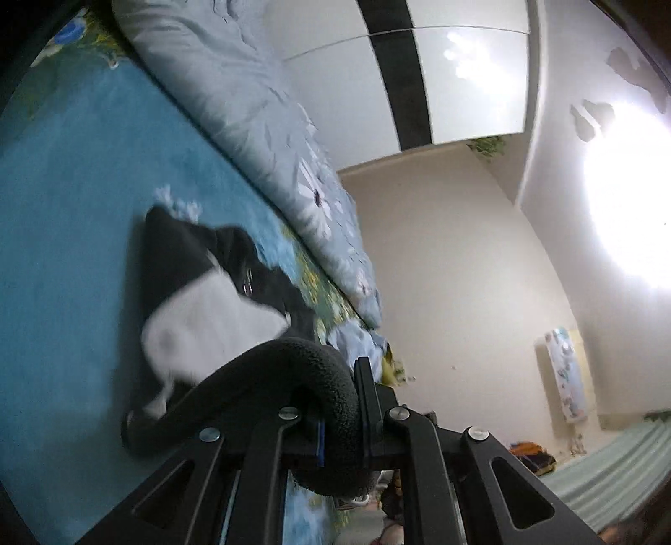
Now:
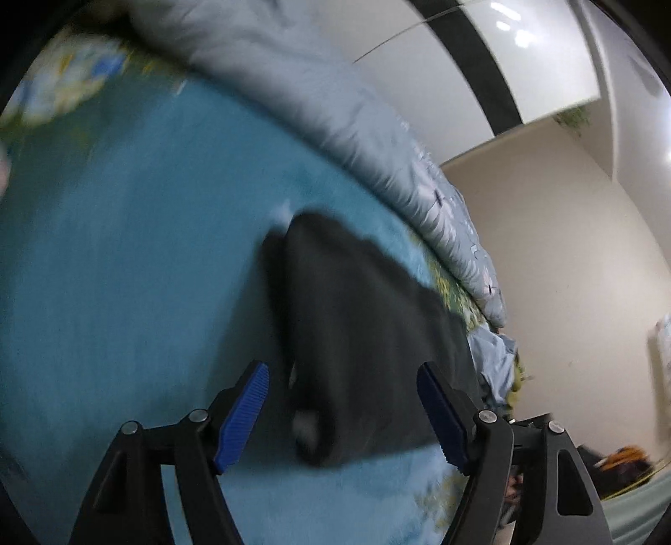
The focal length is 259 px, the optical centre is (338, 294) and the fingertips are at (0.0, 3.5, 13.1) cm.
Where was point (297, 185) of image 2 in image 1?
[182, 171]
